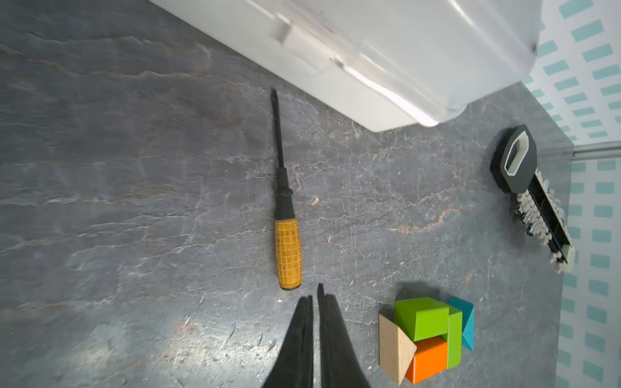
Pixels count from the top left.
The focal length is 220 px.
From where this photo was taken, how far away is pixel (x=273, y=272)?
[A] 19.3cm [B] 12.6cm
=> [A] 19.3cm
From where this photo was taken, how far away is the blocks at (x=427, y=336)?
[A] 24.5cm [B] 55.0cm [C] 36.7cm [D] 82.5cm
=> [A] 24.5cm
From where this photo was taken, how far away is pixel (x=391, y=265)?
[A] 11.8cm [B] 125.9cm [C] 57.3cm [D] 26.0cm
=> [D] 26.0cm
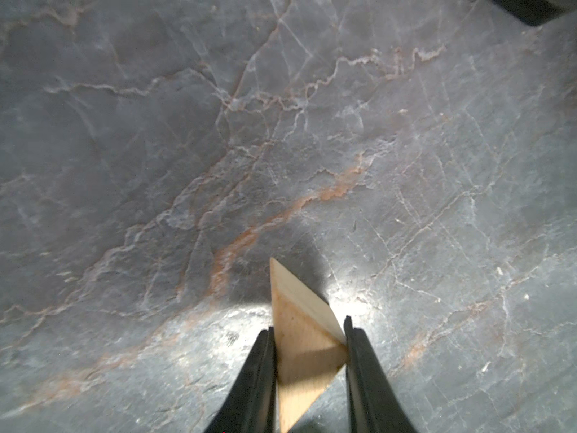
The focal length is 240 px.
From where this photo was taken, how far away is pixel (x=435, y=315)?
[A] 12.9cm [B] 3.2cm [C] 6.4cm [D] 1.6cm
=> [A] 12.9cm
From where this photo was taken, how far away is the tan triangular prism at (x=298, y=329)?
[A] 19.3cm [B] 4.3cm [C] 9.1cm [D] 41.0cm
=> [C] 9.1cm
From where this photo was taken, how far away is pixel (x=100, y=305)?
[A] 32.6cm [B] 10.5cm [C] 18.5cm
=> [B] 10.5cm
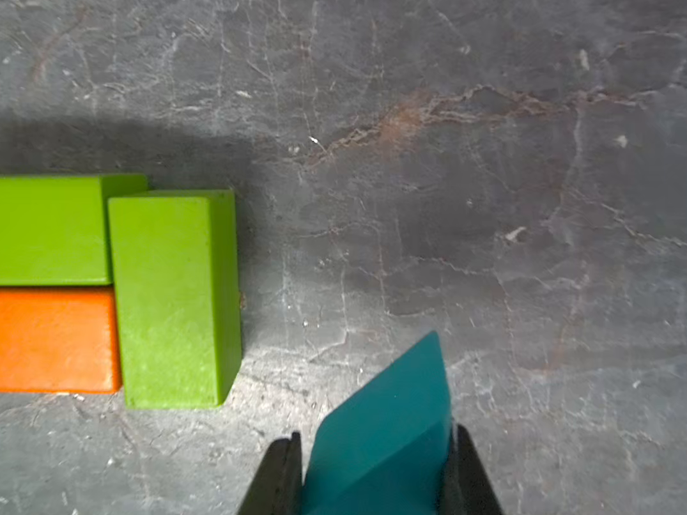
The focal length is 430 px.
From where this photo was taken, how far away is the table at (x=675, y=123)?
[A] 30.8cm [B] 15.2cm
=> [B] 15.2cm
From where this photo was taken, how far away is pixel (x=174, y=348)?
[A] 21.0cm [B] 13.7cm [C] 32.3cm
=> [B] 13.7cm
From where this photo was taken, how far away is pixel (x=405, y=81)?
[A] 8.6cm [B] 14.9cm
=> [B] 14.9cm
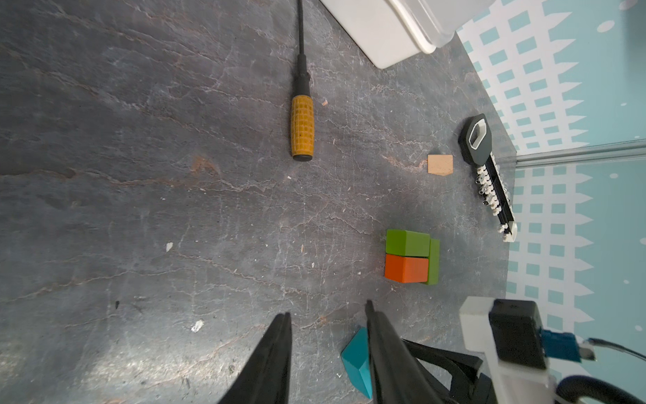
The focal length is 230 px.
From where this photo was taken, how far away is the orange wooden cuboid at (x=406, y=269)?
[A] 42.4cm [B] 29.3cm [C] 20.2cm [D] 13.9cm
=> [B] 29.3cm
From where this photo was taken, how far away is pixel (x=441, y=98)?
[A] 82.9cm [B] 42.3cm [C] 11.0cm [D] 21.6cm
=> [B] 42.3cm
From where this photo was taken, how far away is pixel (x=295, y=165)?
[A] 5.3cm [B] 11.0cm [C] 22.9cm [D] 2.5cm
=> [C] 22.9cm
